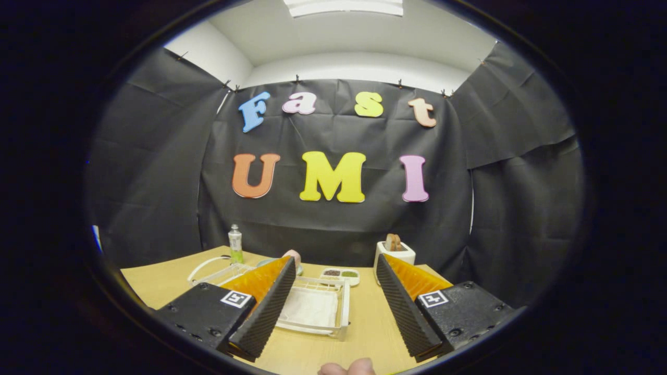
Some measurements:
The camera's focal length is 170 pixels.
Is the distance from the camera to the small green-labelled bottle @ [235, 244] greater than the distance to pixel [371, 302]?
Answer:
yes
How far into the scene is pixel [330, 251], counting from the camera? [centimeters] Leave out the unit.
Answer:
81.1
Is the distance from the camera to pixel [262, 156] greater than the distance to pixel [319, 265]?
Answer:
yes
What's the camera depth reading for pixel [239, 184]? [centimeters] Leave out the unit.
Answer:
84.9
